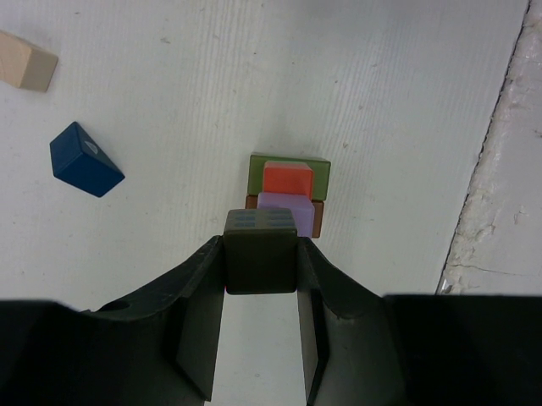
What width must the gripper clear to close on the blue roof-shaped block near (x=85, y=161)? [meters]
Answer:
Approximately 0.036 m
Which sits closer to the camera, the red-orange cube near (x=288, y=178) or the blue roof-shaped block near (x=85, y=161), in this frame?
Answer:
The red-orange cube
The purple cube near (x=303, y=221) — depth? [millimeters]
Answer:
Approximately 182 mm
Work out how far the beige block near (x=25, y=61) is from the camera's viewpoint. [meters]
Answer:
Approximately 0.220 m
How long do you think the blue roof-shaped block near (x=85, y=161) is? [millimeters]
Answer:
Approximately 55 mm
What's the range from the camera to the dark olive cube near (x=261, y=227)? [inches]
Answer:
Approximately 5.6 in
